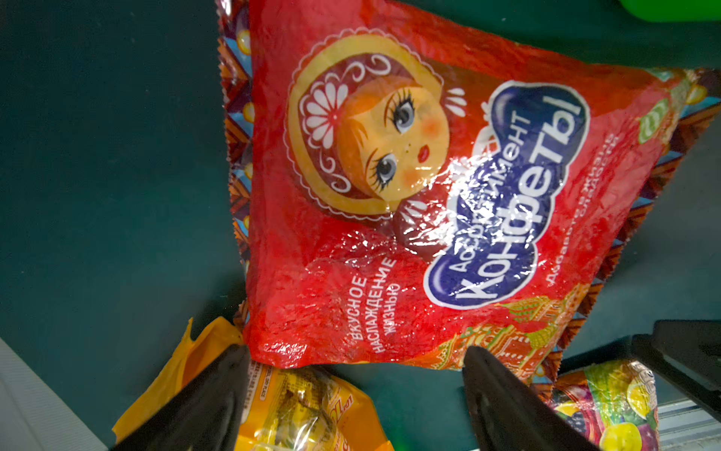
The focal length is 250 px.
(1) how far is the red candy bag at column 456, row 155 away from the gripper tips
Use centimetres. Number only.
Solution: 8.7
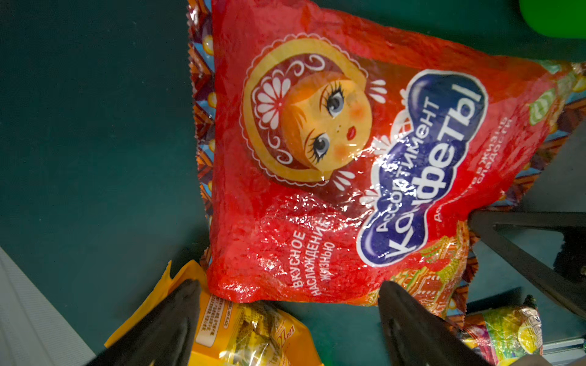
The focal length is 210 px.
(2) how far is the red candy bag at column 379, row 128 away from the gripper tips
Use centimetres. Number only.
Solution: 8.7
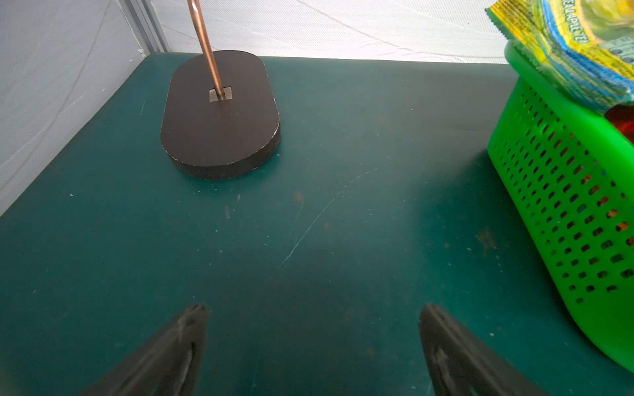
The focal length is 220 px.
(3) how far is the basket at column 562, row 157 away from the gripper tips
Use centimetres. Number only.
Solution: 18.7
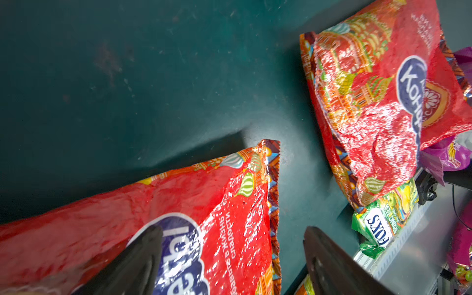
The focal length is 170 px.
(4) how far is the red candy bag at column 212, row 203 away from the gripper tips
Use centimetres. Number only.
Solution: 3.2
